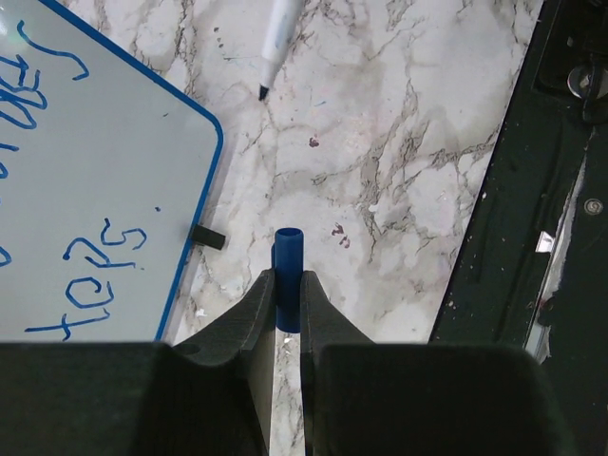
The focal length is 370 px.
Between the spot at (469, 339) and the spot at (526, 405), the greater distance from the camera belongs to the spot at (469, 339).
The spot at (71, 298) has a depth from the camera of 9.1 inches.
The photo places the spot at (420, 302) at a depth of 11.0 inches.
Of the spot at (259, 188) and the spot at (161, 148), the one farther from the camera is the spot at (259, 188).
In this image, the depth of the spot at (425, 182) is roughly 11.7 inches.
